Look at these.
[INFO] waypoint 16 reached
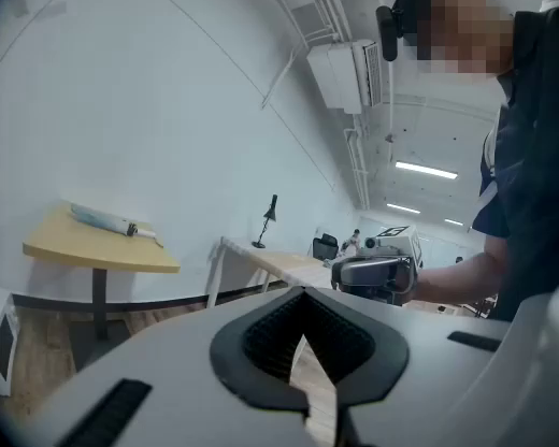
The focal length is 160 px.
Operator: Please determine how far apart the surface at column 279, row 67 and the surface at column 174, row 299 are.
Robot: 8.3ft
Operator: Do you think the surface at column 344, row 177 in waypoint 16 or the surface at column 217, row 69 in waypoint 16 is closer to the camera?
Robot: the surface at column 217, row 69 in waypoint 16
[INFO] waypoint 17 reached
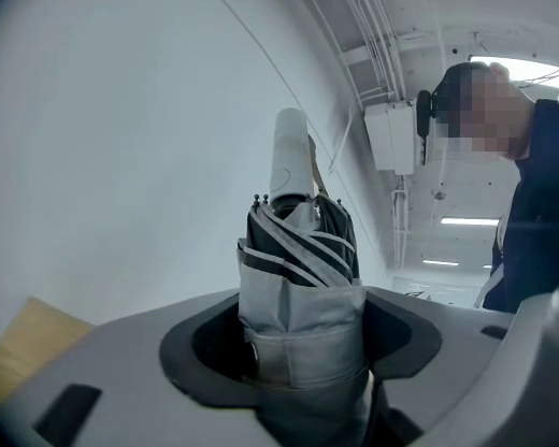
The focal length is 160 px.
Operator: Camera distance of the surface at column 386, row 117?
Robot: 4.1ft
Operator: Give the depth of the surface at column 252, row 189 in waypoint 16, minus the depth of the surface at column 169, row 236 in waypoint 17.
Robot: 3.8ft
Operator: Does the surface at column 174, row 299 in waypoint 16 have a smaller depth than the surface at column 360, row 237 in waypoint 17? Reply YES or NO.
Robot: YES
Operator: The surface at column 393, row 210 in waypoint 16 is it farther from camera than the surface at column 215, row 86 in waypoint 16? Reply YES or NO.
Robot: YES
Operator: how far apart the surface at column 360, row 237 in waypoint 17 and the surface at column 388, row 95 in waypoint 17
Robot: 6.0ft
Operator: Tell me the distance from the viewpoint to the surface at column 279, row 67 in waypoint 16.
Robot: 4.3ft
